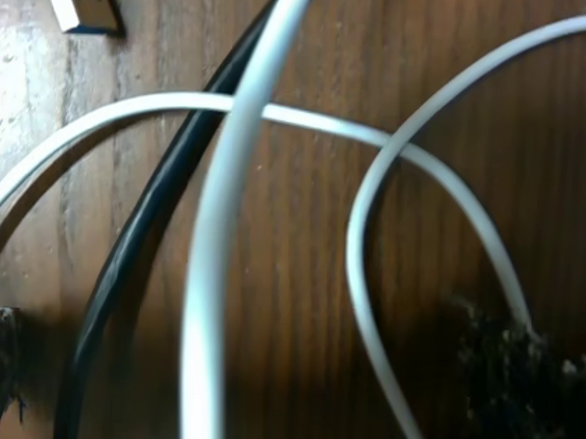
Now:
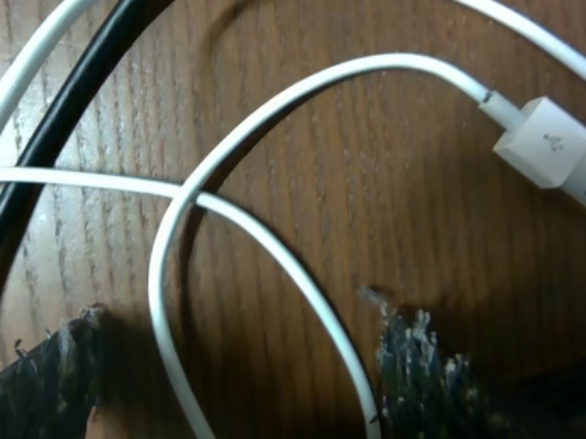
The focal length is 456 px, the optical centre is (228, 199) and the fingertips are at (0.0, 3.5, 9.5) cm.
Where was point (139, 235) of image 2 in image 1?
[328, 181]
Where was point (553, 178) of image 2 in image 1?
out of view
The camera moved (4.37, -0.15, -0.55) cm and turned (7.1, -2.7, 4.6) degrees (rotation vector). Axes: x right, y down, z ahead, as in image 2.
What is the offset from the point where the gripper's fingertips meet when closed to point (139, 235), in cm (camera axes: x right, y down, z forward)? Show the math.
Same point in image 1: (328, 181)
Lens distortion: small
Without the rotation = (328, 181) rotated by (-7.1, 2.7, -4.6) degrees = (351, 229)
Disparity in x = 351 - 139 = 212 px
Pixels from centre = 351 - 228 = 123 px
Depth = (focal length * move right - pixels from centre * move ahead) / disparity = (456 * 4.37 - 123 * (-0.55)) / 212 = (1992.72 - (-67.65)) / 212 = 2060.37 / 212 = 9.7 cm
Right of the camera = (x - centre x) * depth / focal length = (139 - 228) * 9.7 / 456 = -1.9 cm
Down from the camera = (y - centre y) * depth / focal length = (235 - 199) * 9.7 / 456 = 0.8 cm
Offset = (right, down, depth) - fingertips = (-1.9, 0.8, 9.7) - (0.0, 3.5, 9.5) = (-1.9, -2.7, 0.2) cm
Is that point where the fingertips would close? no
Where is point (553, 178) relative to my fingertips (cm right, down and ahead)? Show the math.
Same point in image 1: out of view, so can't triangulate
Depth by eye ≈ 9.1 cm
Right of the camera = (x - centre x) * depth / focal length = (553 - 228) * 9.1 / 456 = 6.5 cm
Down from the camera = (y - centre y) * depth / focal length = (178 - 199) * 9.1 / 456 = -0.4 cm
Offset = (right, down, depth) - fingertips = (6.5, -0.4, 9.1) - (0.0, 3.5, 9.5) = (6.5, -3.9, -0.4) cm
Is that point where the fingertips would close? no
